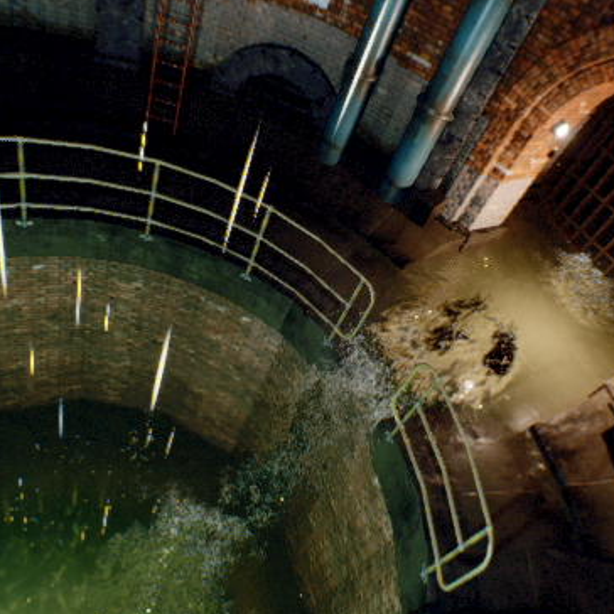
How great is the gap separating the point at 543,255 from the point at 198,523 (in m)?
10.3

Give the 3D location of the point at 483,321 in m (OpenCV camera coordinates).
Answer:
(2.83, 0.20, 8.49)

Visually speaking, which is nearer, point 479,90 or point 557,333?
point 479,90

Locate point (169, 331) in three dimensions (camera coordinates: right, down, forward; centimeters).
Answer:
(-227, 36, 928)

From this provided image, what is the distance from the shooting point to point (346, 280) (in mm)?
7835

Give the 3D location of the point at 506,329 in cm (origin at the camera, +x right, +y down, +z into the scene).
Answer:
(322, 33, 854)

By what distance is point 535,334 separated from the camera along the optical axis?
8.67m

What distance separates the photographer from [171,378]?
33.9 feet

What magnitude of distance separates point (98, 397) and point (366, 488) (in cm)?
590

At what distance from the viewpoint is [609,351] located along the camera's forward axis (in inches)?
345

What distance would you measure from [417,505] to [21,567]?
1223 centimetres

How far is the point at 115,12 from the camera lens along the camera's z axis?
805 centimetres

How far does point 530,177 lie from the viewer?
28.0 feet

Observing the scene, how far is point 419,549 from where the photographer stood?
19.1 ft

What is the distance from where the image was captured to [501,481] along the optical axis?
21.2 feet

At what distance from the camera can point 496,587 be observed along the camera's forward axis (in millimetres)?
5727

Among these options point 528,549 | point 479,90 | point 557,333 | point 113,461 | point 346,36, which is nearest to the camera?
point 528,549

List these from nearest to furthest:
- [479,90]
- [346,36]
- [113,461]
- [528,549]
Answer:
[528,549], [479,90], [346,36], [113,461]

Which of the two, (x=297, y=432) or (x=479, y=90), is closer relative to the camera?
(x=479, y=90)

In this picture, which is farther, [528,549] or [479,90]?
[479,90]

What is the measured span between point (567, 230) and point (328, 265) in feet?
18.7

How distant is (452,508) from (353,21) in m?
6.92

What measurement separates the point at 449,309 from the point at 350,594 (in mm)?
4370
